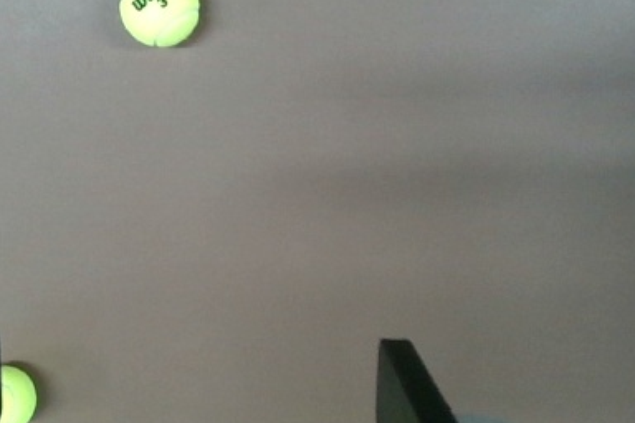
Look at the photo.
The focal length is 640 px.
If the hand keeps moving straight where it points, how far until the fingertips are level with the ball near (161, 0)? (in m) 0.382 m in the pointing direction.
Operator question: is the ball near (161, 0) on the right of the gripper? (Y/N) N
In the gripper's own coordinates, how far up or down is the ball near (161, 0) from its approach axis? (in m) Just 0.139 m up.
